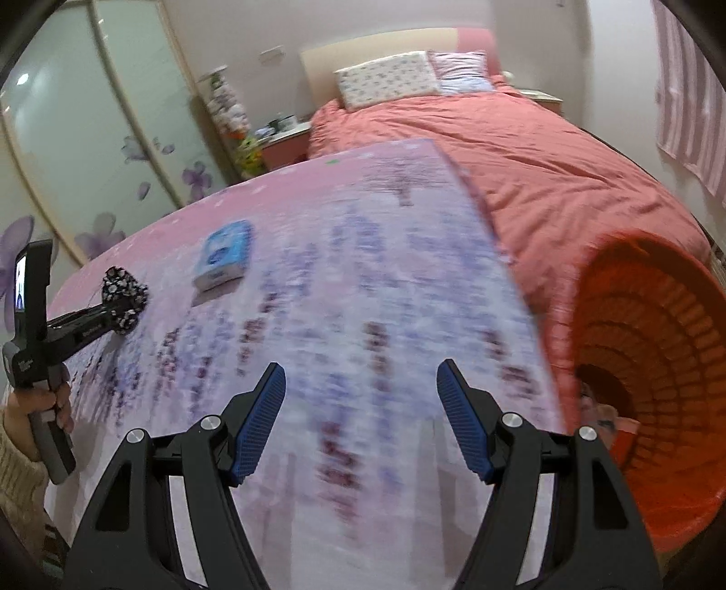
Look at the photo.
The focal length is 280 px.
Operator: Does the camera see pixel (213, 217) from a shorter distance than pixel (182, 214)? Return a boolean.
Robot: true
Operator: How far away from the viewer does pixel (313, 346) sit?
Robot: roughly 6.7in
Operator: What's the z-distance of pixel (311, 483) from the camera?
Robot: roughly 4.6in
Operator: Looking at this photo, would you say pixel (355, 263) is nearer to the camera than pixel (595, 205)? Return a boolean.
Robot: true
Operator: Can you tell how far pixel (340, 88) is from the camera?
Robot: roughly 59.2in
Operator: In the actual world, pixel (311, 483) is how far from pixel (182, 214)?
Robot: roughly 18.9in
